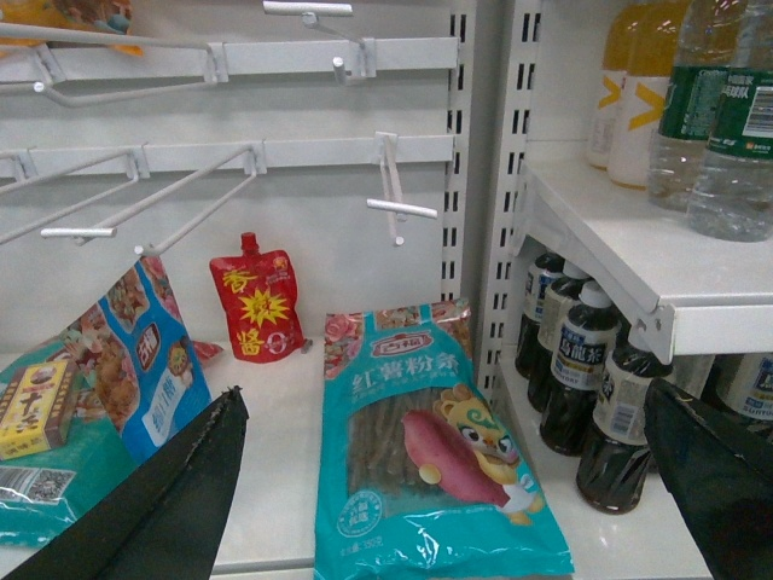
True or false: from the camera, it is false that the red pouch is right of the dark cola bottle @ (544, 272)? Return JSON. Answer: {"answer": "true"}
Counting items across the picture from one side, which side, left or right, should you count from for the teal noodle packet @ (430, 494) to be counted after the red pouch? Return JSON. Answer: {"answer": "left"}
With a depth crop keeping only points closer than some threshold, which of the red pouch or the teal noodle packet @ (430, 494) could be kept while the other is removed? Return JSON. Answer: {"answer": "the teal noodle packet"}
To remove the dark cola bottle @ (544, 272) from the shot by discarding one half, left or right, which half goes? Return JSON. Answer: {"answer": "right"}
